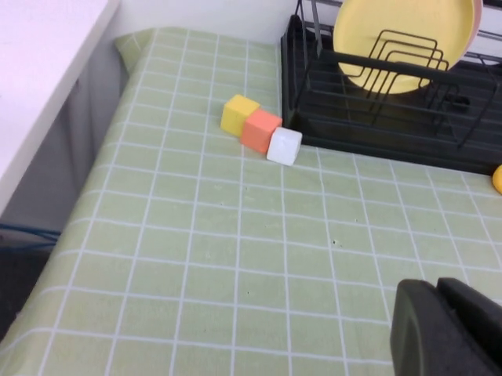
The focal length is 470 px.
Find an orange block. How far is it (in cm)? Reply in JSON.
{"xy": [260, 124], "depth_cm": 55.7}
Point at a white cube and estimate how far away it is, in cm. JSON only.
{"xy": [286, 140], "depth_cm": 54.8}
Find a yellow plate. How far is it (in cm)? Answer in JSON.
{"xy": [445, 21], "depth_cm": 66.1}
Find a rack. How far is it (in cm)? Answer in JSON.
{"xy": [445, 123], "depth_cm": 64.4}
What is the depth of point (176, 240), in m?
0.457
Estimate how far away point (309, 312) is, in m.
0.429
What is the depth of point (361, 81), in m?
0.685
